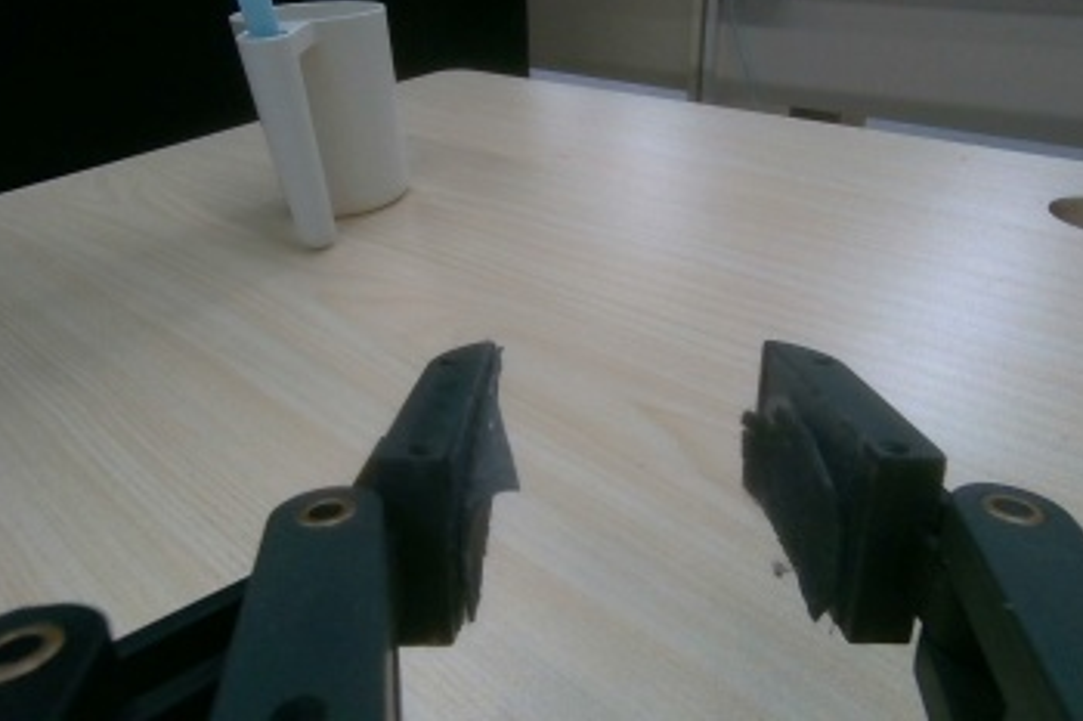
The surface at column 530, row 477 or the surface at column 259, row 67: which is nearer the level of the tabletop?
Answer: the surface at column 530, row 477
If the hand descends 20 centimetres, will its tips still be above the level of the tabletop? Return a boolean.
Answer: false
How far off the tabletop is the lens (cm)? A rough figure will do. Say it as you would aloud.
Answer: fourteen centimetres
